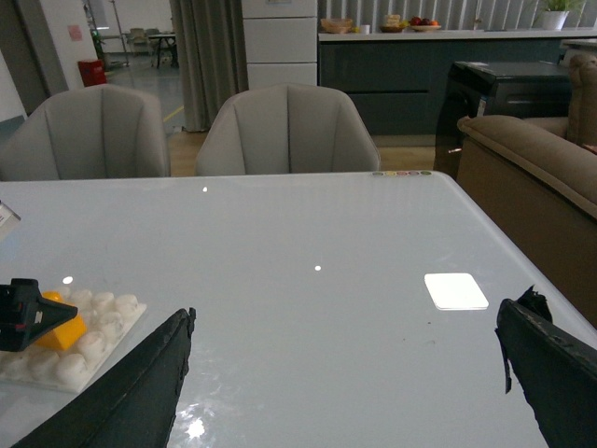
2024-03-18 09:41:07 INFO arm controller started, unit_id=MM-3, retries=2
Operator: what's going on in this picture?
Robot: a robot's gripper is at a pale table with a few small things on it, with two grey chairs, a brown sofa and a dark kitchen-style counter behind.
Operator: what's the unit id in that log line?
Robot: MM-3
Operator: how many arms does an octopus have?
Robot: an octopus has eight arms.
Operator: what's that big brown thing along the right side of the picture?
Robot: it looks like the arm of a brown sofa or armchair.
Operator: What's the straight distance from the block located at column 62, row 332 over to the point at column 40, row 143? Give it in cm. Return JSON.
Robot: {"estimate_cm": 90.2}
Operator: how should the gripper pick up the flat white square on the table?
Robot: it looks thin, so come down gently and grip it by its edges.
